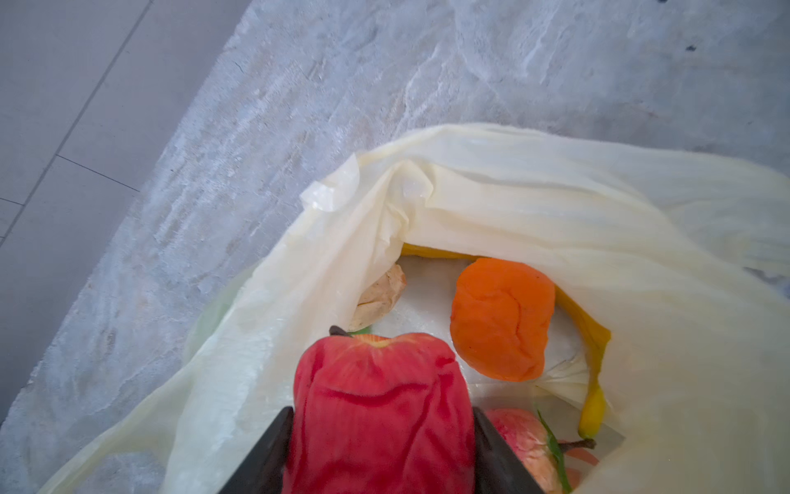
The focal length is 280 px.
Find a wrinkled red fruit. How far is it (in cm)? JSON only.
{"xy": [382, 434], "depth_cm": 6.9}
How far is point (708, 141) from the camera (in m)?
0.188
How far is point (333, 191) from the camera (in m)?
0.121
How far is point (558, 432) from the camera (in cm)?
17.9
